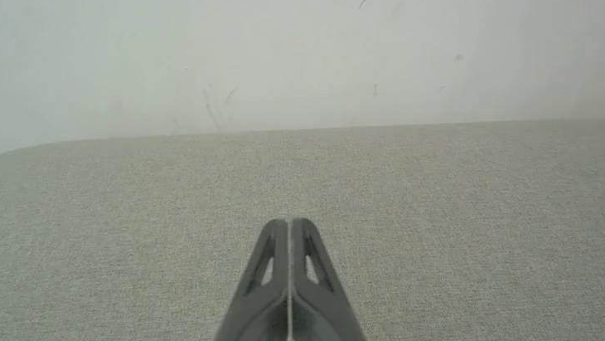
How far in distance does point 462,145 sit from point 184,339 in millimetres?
334

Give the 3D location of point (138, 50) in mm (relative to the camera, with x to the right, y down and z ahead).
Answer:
(-242, -177, 602)

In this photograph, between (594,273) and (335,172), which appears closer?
(594,273)

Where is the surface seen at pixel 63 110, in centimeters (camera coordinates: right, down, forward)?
(-38.3, -9.6, 65.2)

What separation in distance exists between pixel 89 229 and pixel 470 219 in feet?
1.024

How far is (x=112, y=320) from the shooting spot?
0.262 m

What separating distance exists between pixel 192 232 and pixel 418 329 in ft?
0.606

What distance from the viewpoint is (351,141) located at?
1.522 ft

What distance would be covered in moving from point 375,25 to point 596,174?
349 millimetres

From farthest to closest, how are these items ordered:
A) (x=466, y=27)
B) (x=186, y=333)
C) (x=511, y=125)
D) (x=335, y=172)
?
(x=466, y=27) > (x=511, y=125) > (x=335, y=172) > (x=186, y=333)

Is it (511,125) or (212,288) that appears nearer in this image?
(212,288)

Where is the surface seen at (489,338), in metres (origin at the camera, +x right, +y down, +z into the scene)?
(0.111, 0.100, 0.241)

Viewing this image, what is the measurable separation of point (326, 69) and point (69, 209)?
40.5 centimetres

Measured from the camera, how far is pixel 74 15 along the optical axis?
57.3cm

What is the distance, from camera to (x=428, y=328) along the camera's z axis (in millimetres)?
247

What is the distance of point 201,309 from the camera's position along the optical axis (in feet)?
0.868

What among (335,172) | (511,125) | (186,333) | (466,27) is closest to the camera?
(186,333)

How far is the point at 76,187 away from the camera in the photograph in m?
0.408

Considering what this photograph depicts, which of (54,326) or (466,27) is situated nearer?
(54,326)

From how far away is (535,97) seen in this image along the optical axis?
66.7 cm

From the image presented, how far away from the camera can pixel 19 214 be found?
1.231 ft

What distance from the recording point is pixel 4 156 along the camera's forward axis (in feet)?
1.684

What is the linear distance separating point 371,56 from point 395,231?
1.237ft
